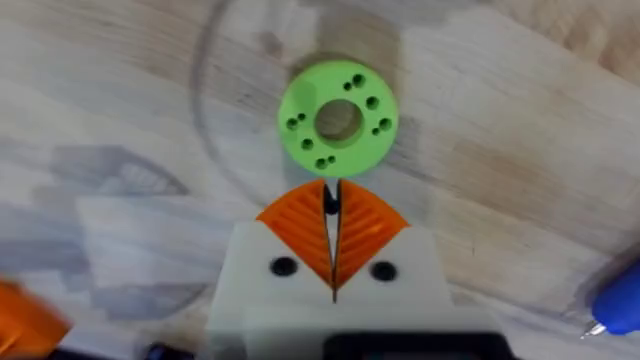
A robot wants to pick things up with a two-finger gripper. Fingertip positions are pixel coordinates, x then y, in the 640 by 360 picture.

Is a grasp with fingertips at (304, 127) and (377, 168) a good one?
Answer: No

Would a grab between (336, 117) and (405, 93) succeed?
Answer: Yes

